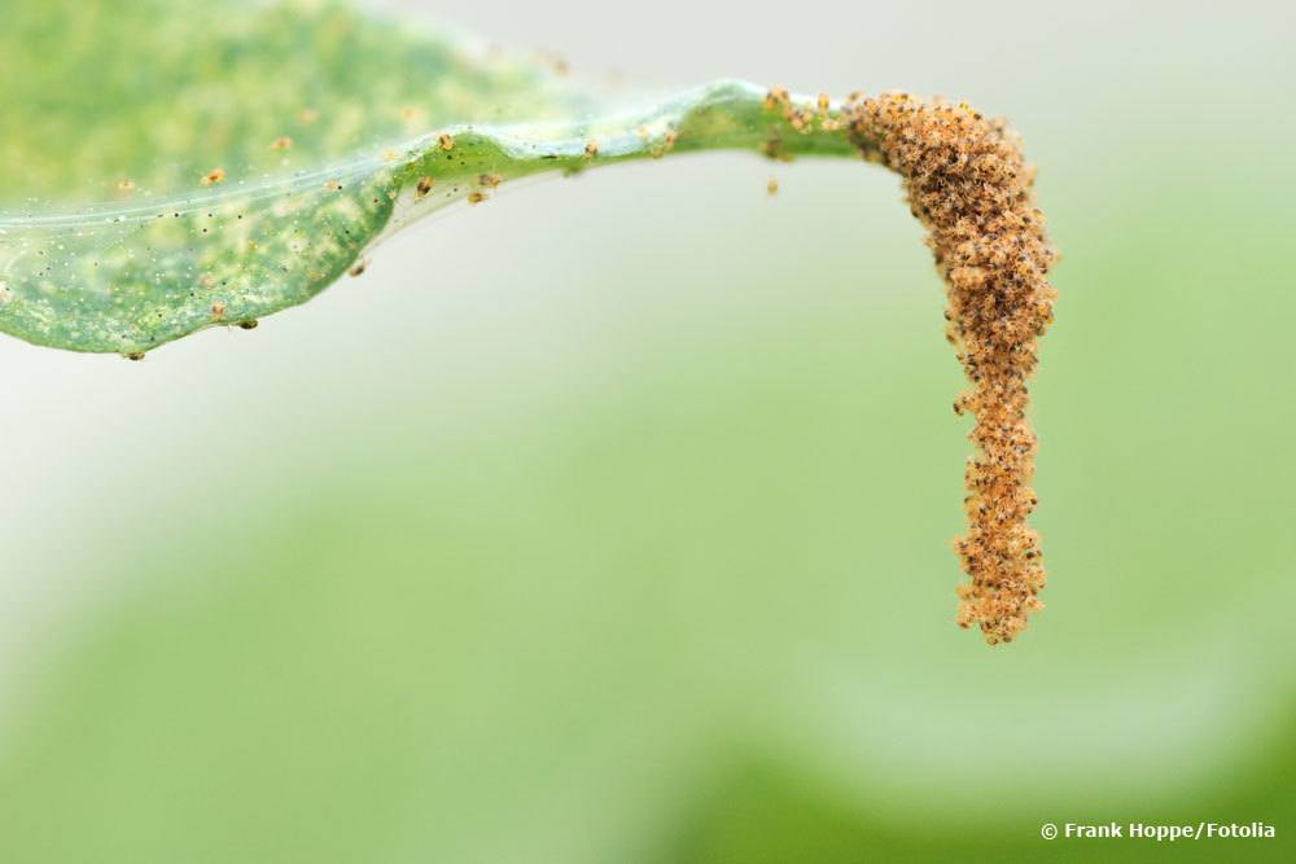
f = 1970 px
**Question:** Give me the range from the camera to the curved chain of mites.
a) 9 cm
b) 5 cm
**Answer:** b)

